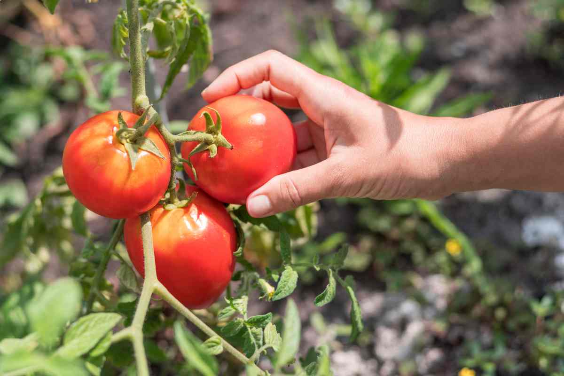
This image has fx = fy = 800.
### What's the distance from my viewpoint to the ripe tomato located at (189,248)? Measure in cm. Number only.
49.8

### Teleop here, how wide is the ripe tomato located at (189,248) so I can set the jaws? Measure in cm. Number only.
6.8

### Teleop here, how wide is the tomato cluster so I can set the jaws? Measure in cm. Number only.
13.1

